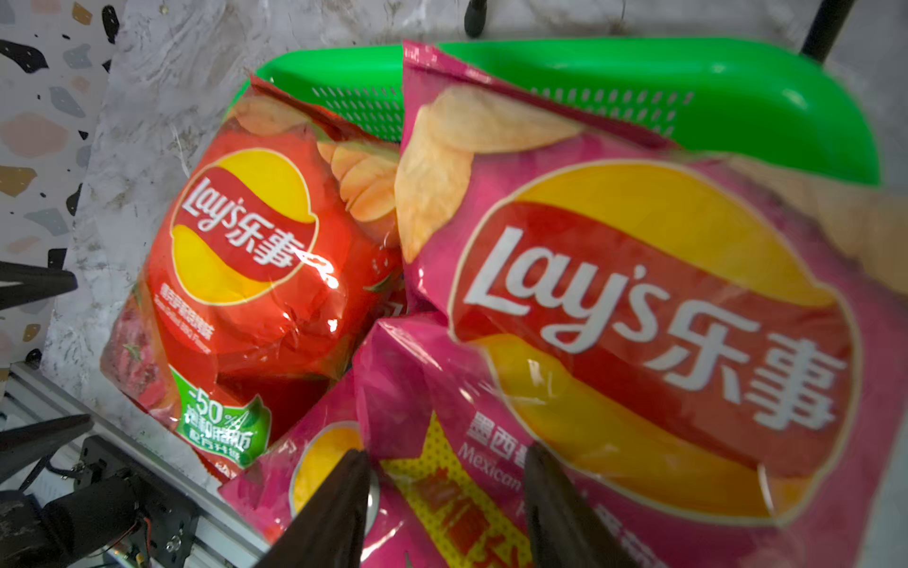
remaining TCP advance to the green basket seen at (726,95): 4.5 inches
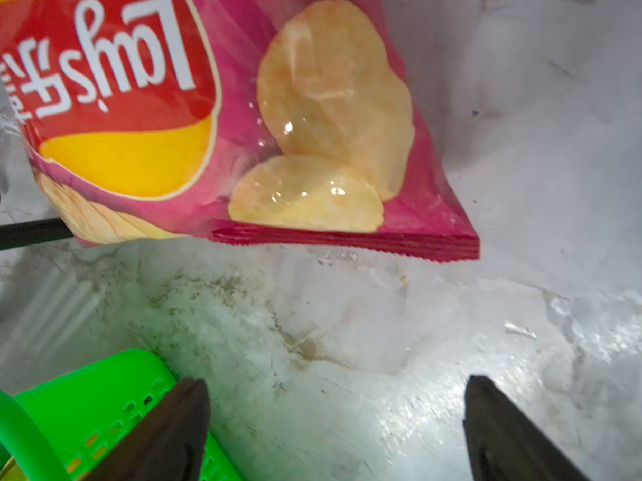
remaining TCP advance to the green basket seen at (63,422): 2.2 inches
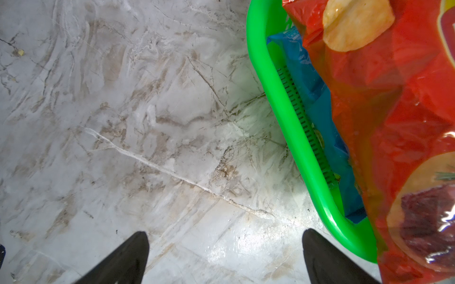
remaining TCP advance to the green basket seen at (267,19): 4.8 inches
